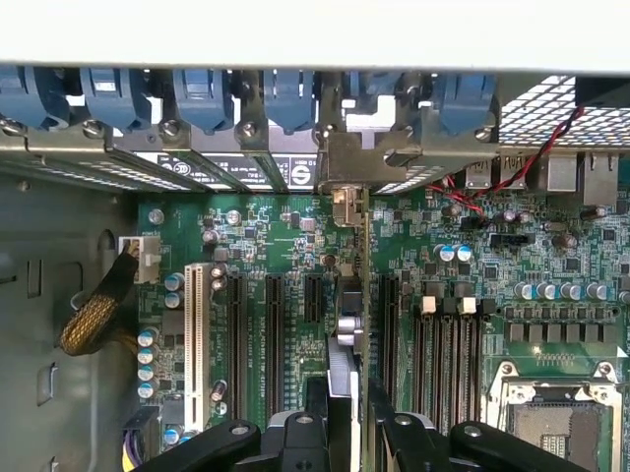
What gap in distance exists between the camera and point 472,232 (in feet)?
0.696

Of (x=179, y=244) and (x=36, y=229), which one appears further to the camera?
(x=179, y=244)

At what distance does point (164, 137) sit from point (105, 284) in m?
0.079

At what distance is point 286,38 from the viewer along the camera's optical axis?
5.8 centimetres

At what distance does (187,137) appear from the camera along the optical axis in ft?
0.329

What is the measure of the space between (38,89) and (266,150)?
5.3cm

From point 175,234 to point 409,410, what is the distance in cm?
16.0

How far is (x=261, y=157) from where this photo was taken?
4.50 inches

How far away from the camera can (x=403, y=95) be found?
0.100m

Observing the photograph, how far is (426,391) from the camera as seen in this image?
212 mm

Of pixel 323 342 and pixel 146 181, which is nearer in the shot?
pixel 146 181

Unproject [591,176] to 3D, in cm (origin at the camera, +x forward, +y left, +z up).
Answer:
(18.3, -13.2, 3.1)

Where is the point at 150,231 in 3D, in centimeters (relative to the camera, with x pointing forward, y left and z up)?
(21.0, 8.9, 0.5)

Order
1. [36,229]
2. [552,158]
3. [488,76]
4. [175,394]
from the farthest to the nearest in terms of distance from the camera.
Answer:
1. [175,394]
2. [552,158]
3. [36,229]
4. [488,76]

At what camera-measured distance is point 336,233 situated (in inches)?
8.32

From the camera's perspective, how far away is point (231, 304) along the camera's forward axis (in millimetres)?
206

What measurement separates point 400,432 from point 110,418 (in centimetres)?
16.7

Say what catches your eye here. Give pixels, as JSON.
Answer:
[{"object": "gpu", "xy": [351, 294]}]
